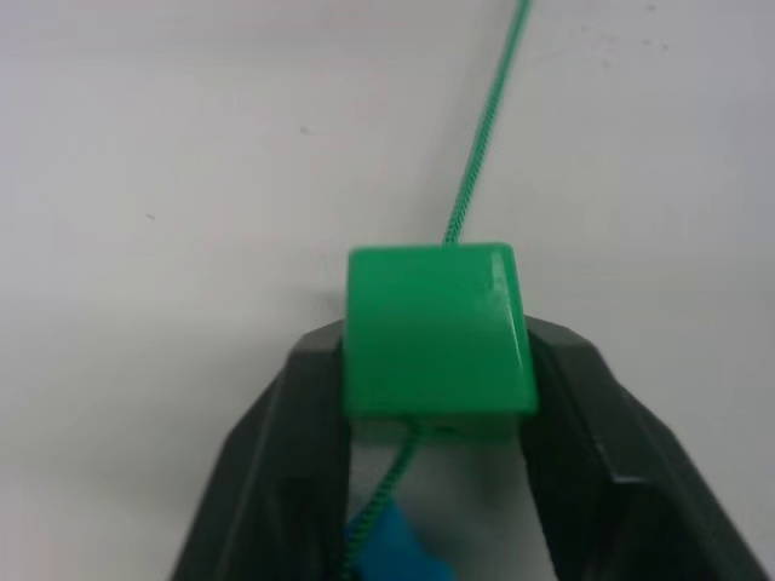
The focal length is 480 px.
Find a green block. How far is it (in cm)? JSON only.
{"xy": [437, 350], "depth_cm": 7.3}
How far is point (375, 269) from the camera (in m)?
0.08
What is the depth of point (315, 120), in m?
0.14
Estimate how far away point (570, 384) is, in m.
0.07
